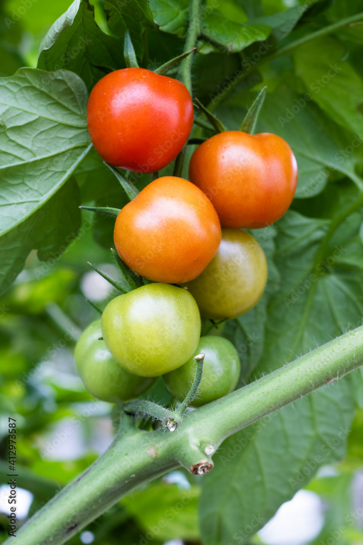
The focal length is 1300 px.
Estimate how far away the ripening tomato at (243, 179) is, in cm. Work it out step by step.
Endpoints: (189, 179), (297, 179)
Actual size ≈ 3.4 cm
Size in pixels = 297 - 189 = 108 px
Distance = focal length * actual size / size in pixels = 1300 * 3.4 / 108 = 40.9 cm
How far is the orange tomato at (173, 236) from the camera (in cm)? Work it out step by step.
Endpoints: (113, 232), (221, 232)
Actual size ≈ 3.2 cm
Size in pixels = 221 - 113 = 108 px
Distance = focal length * actual size / size in pixels = 1300 * 3.2 / 108 = 38.5 cm
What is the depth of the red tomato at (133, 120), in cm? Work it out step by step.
Endpoints: (86, 120), (193, 120)
Actual size ≈ 3.2 cm
Size in pixels = 193 - 86 = 107 px
Distance = focal length * actual size / size in pixels = 1300 * 3.2 / 107 = 38.9 cm
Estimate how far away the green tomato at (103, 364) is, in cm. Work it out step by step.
Endpoints: (81, 333), (138, 395)
Actual size ≈ 2.7 cm
Size in pixels = sqrt((138 - 81)^2 + (395 - 333)^2) = 84 px
Distance = focal length * actual size / size in pixels = 1300 * 2.7 / 84 = 41.8 cm
